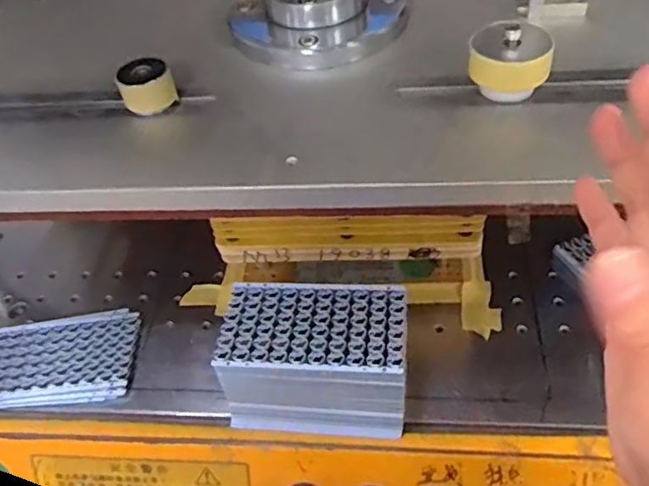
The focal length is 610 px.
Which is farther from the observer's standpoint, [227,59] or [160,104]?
[227,59]

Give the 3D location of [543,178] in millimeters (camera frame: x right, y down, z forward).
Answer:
(118, -35, 326)

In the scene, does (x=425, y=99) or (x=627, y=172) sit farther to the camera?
(x=425, y=99)

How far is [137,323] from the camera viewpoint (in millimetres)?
480

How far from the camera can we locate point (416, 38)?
0.440 meters

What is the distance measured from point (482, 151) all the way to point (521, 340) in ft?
0.529

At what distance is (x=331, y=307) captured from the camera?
1.273 feet

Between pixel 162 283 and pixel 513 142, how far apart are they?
1.005 feet

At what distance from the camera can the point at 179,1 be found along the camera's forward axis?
0.536 meters

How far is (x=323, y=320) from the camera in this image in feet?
1.254

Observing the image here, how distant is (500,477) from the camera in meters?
0.385

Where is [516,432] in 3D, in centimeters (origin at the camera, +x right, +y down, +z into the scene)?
(12.4, 12.3, 39.0)

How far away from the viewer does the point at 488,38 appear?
36.7cm

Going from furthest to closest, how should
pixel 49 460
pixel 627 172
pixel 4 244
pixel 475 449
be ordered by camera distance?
pixel 4 244, pixel 49 460, pixel 475 449, pixel 627 172

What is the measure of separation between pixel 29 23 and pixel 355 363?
0.431m

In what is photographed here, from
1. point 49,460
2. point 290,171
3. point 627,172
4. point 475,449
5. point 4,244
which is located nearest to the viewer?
point 627,172

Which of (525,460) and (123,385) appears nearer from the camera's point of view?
(525,460)

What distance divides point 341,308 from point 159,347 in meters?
0.166

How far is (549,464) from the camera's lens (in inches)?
15.02

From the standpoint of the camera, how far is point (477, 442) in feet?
1.280

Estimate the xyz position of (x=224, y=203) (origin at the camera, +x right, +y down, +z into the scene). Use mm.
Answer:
(-59, -23, 360)

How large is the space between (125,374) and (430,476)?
22.9 centimetres

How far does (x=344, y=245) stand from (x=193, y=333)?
0.454 ft
